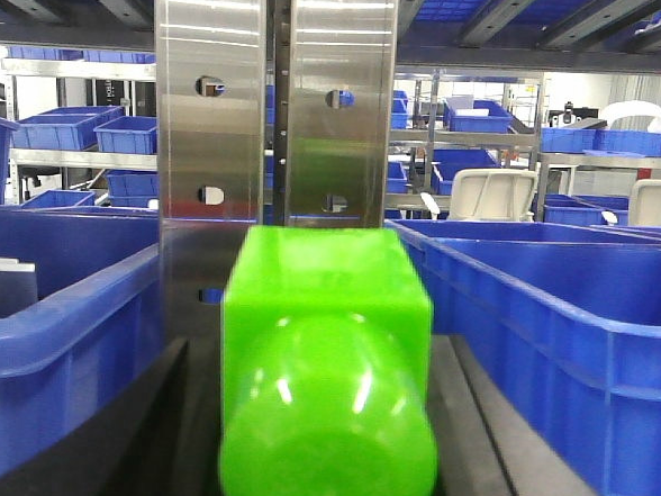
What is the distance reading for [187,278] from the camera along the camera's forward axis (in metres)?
0.246

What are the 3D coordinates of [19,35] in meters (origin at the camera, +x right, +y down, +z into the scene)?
(-0.500, -0.342, 0.856)

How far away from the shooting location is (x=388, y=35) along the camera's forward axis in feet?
0.870

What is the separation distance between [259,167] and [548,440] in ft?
0.702

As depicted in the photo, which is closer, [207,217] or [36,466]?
[36,466]

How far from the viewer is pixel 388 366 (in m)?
0.083

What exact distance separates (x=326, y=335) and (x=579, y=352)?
22.8cm

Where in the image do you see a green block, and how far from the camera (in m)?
[324,296], 0.087 m

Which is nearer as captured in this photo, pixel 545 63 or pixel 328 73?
pixel 328 73

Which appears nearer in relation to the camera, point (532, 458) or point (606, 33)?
point (532, 458)

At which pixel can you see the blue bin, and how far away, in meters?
[546,319], 0.305 meters

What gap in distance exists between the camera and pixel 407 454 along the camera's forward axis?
0.252 ft

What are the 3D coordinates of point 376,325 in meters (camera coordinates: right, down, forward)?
(0.007, 0.012, 0.088)

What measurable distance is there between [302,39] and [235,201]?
7.8 cm

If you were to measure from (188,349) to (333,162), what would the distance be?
16.9 cm

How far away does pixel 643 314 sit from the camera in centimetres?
68.9

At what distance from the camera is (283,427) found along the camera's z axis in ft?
0.253

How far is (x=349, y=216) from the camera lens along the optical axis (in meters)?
0.260

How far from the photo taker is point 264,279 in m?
0.091
